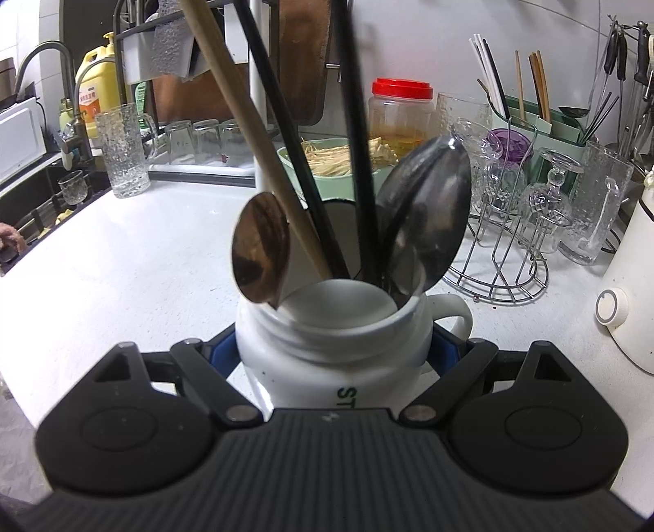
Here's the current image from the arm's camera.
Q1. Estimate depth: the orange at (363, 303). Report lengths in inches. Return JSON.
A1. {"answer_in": null}

Q2. Locate a steel spoon with one point. Return JSON.
A2. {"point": [425, 221]}

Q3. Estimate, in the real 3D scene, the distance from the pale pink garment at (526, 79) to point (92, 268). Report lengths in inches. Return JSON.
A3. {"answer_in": null}

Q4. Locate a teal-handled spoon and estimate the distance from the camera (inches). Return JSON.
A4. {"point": null, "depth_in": null}

